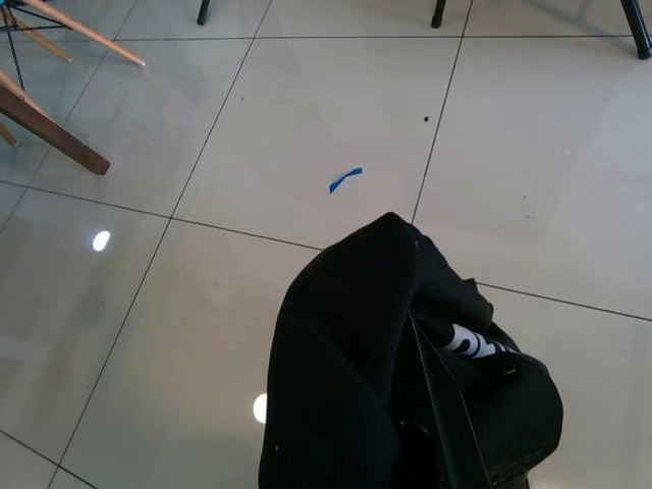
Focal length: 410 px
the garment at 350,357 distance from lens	81 millimeters
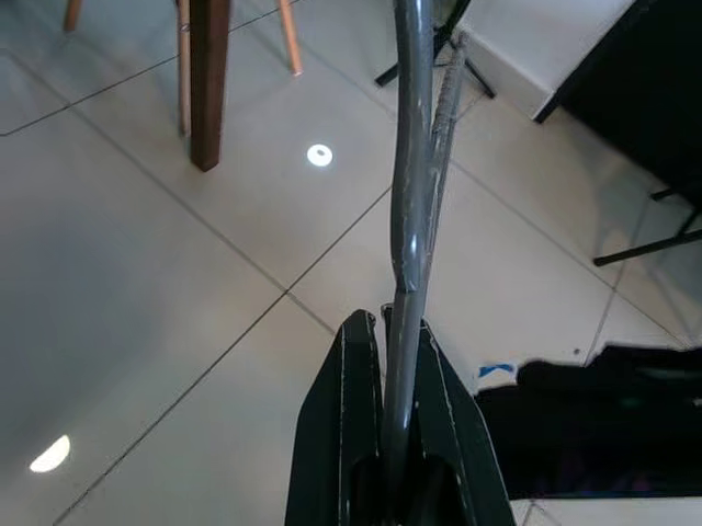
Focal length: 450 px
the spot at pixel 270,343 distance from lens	809 millimeters
